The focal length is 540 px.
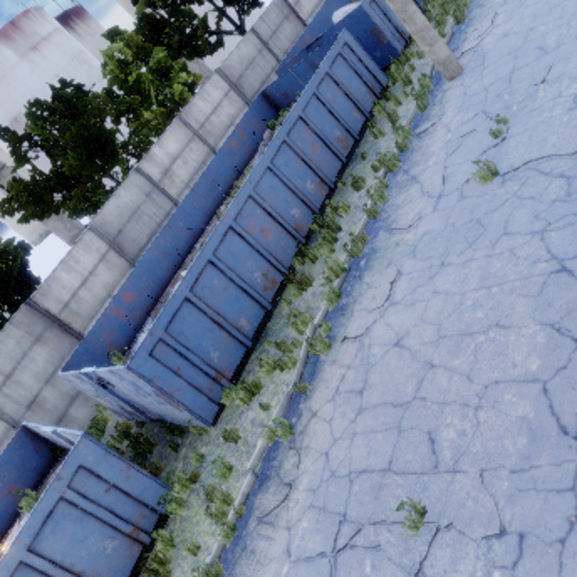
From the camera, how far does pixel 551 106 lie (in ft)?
31.8

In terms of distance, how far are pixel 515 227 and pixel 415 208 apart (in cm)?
264

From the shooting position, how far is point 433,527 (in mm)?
6261

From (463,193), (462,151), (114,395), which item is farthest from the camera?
(114,395)

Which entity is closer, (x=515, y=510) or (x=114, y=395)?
(x=515, y=510)

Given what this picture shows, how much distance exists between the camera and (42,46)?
4637 cm

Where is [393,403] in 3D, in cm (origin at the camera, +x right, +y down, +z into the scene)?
(148, 160, 792)

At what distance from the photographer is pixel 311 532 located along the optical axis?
7.53 metres

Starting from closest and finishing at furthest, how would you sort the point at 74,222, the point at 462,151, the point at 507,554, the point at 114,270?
the point at 507,554, the point at 462,151, the point at 114,270, the point at 74,222

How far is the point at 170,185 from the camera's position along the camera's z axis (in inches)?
747

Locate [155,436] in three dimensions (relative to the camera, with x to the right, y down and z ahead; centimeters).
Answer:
(-312, 338, 1268)

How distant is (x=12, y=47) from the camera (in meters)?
44.9

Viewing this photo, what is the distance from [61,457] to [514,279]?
10669 mm

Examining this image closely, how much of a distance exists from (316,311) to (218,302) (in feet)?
6.74

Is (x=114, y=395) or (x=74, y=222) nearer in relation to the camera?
(x=114, y=395)

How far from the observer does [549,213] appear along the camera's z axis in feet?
26.4

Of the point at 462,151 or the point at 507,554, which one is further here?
the point at 462,151

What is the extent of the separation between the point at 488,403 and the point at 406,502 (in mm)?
1577

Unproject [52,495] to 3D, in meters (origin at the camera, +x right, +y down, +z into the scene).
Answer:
(-3.81, 3.29, 8.80)

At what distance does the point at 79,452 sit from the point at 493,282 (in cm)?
719

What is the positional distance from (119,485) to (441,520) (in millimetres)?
5709

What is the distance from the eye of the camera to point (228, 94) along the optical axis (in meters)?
21.3

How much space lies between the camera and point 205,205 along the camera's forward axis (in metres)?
16.5
